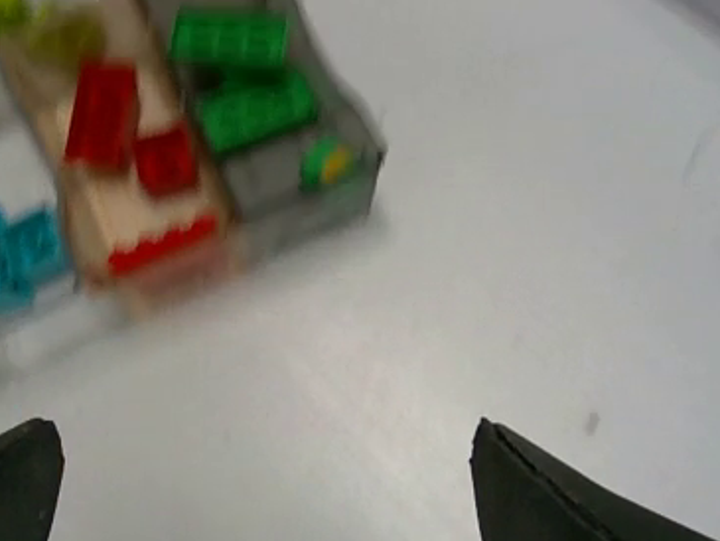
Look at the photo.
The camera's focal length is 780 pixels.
- Would the red lego near [107, 99] make it through a 0.08 m-wide passage?
- Yes.
- Estimate the camera's range to the green brick near [208, 36].
- The z-distance from the camera to the green brick near [208, 36] is 0.423 m.
- What is the length of the green brick near [208, 36] at its widest or tallest, whichever is longer?
- The span of the green brick near [208, 36] along its longest direction is 0.063 m.
- If I'm looking through this camera, how far away is the red lego near [107, 99]?
- Seen from the camera, the red lego near [107, 99] lies at a depth of 0.442 m.
